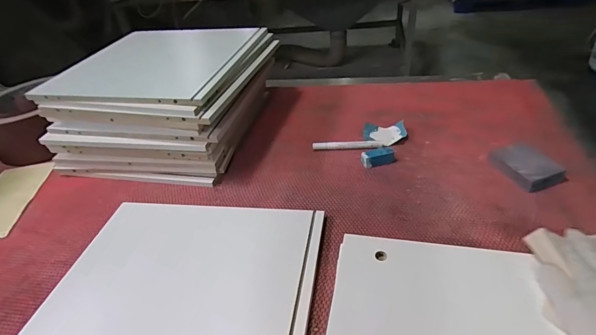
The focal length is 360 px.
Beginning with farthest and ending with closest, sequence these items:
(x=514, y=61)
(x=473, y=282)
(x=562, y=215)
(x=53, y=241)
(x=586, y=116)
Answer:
(x=514, y=61) → (x=586, y=116) → (x=53, y=241) → (x=562, y=215) → (x=473, y=282)

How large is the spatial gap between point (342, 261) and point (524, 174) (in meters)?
0.363

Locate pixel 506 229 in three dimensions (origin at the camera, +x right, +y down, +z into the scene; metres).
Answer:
(0.321, 0.095, 0.552)

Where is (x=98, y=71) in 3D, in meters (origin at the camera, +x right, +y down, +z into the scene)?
(-0.529, -0.255, 0.953)

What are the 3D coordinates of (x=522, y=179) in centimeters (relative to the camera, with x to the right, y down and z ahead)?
(37.8, 2.0, 60.5)

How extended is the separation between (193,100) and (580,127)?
2.024m

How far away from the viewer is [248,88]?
30.88 inches

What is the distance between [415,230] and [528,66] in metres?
2.279

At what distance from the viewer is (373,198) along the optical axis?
0.640 meters

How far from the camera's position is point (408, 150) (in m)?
0.734

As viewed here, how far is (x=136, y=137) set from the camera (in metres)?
0.724

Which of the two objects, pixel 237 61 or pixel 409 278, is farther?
pixel 237 61

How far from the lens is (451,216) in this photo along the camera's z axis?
58.3cm

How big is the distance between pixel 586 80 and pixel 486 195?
2016mm

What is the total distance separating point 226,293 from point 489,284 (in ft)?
1.700

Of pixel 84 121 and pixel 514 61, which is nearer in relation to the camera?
pixel 84 121

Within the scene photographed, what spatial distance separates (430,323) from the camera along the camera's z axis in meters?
0.372

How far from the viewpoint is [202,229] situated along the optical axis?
27.25 inches

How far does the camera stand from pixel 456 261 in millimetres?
434

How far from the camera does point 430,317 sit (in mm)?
378

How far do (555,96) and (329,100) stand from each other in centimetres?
176.0

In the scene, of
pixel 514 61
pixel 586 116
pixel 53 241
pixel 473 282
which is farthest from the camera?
pixel 514 61

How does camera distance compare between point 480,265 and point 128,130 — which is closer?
point 480,265
